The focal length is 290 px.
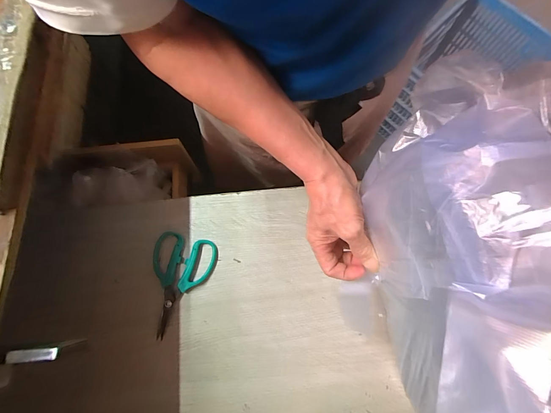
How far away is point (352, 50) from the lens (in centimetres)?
27.7

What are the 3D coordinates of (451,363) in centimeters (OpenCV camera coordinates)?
(11.0, 9.8, 18.0)

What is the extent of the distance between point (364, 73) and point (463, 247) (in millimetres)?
228

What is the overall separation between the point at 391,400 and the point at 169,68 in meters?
0.514

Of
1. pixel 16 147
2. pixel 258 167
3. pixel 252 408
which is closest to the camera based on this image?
pixel 16 147

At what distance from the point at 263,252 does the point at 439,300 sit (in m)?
0.291

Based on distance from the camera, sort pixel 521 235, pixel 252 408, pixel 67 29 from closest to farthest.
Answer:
pixel 521 235, pixel 67 29, pixel 252 408

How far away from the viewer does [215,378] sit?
0.422 m

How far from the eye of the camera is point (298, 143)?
0.298 m

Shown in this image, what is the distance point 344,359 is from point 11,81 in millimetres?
529

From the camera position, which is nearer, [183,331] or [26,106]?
[26,106]

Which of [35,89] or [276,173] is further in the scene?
[276,173]

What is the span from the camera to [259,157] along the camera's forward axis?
54.6cm

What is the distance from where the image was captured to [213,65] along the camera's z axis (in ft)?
0.922

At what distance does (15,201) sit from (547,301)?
421mm

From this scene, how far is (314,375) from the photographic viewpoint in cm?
42.6

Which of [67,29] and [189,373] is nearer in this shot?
[67,29]

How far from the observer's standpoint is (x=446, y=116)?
0.816 feet

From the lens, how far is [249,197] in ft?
1.591

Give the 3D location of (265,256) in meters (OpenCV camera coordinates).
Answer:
(-0.017, 0.081, 0.465)

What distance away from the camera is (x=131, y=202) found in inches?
18.81

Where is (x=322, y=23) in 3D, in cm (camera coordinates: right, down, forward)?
(3.9, -15.3, 24.0)

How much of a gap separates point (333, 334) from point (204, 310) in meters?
0.200
